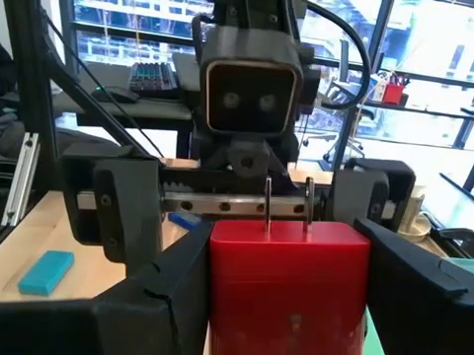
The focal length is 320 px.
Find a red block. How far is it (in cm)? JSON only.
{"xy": [289, 275], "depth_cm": 8.6}
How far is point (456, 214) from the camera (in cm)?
251.2
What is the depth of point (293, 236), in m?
0.091
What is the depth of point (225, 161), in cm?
17.1
